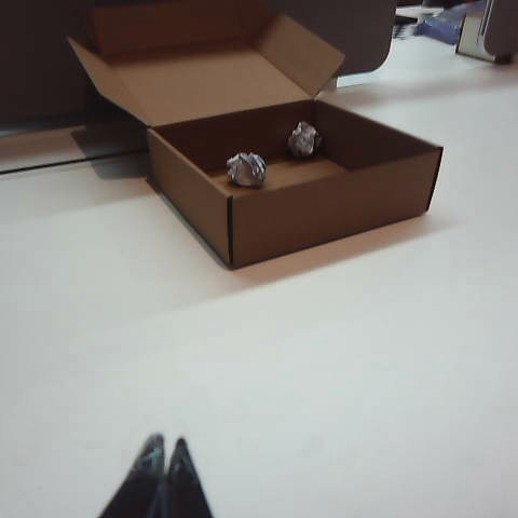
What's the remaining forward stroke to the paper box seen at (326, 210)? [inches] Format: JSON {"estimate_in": 12.0}
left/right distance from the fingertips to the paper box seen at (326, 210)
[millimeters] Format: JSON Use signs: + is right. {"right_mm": 96}
